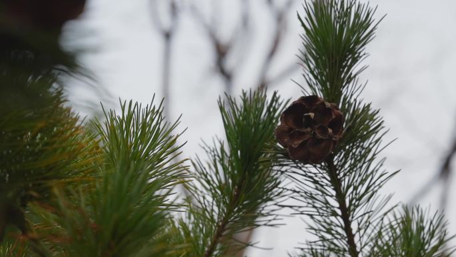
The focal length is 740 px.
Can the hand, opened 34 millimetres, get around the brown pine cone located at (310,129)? Nope
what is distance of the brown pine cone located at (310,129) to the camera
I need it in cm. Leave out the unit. 52
